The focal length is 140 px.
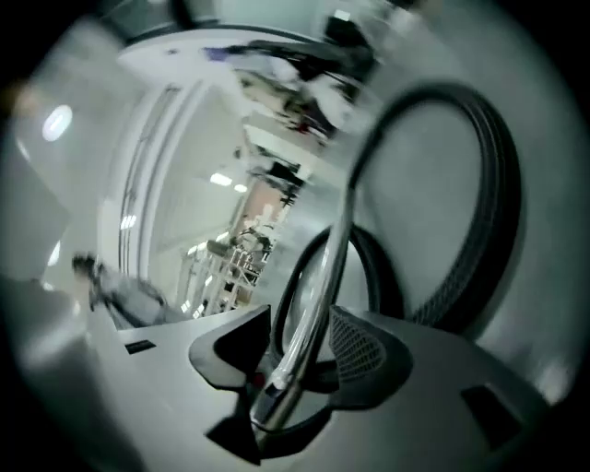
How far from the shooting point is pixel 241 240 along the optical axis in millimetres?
3250

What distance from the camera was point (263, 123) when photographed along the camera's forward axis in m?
2.123

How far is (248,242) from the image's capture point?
129.60 inches

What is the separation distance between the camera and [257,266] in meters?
3.242
